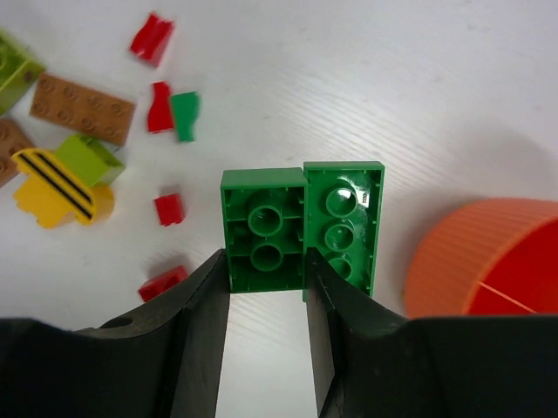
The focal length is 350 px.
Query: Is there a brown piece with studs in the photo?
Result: Yes, there is.
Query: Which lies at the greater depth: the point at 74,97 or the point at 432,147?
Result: The point at 432,147
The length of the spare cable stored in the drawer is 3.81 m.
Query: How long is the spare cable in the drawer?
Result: 3.81 m
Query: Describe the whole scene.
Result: Two black gripper fingers reach in from the bottom, with two green toy bricks at their tips showing their hollow undersides. Small red, green, brown and yellow toy pieces are scattered on a pale surface to the left. Part of a round orange container is visible at the right edge.
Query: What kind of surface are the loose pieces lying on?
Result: They are lying on a plain, light grey or white flat surface.
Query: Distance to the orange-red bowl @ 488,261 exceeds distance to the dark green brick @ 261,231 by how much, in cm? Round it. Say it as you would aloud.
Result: Five centimetres
